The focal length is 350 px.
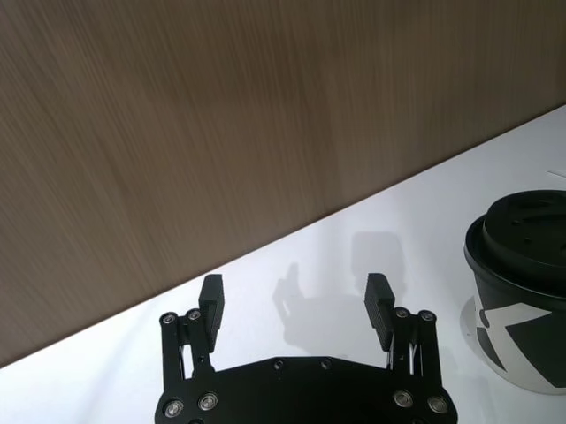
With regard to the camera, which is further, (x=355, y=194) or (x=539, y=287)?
(x=355, y=194)

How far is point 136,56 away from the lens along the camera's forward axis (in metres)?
0.297

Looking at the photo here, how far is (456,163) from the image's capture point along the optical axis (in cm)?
50.3

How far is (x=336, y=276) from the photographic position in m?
0.361

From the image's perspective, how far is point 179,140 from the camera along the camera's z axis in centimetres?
34.0

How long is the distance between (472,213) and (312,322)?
9.10 inches

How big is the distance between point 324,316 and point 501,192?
0.278 metres

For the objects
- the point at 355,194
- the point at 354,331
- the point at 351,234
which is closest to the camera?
the point at 354,331

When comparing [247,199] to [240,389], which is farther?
[247,199]

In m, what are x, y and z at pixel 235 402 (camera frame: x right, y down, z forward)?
(-0.015, 0.060, 0.109)

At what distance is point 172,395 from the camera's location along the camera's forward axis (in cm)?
11.3

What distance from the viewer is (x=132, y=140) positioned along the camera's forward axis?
0.321m

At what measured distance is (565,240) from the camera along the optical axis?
0.182m

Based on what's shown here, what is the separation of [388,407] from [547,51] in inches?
25.19

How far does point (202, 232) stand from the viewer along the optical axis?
0.391 metres

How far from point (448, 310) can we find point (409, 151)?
0.259m

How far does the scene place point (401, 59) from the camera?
16.51 inches

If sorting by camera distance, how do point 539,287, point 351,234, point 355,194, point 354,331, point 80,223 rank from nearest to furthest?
1. point 539,287
2. point 354,331
3. point 80,223
4. point 351,234
5. point 355,194

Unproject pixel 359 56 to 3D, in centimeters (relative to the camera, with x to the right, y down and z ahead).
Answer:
(8.8, -17.9, 39.3)

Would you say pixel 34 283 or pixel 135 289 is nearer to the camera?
pixel 34 283

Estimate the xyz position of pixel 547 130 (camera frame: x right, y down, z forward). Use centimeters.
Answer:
(40.8, -12.8, 52.8)

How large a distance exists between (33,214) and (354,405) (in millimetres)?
321

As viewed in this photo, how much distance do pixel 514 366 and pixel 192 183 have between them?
30.9 cm
